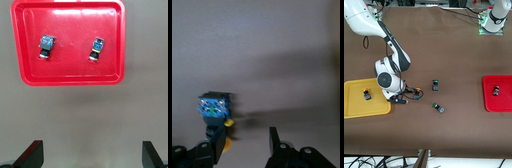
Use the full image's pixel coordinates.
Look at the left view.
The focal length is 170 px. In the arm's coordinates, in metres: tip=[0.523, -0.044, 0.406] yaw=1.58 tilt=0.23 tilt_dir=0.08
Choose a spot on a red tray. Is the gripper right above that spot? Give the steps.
Red tray: pixel (68, 77)
Going straight down, the gripper lands at: (98, 60)
Gap right in the picture ≈ -0.102 m
Gap up in the picture ≈ -0.053 m
Picture right, in the arm's axes = (cos(yaw), sin(yaw)) = (cos(1.58), sin(1.58)) = (-0.009, 1.000)
Picture up, in the arm's axes = (-sin(yaw), cos(yaw)) = (-1.000, -0.009)
Move = gap right * picture right + gap up * picture up = -0.102 * (-0.009, 1.000) + (-0.053) * (-1.000, -0.009) = (0.054, -0.102) m
New position = tip + move = (0.523, -0.044) + (0.054, -0.102) = (0.577, -0.146) m
Length of the move = sqrt(0.054^2 + (-0.102)^2) = 0.115 m
Lined up (within 0.02 m)? 0.115 >= 0.02, so no
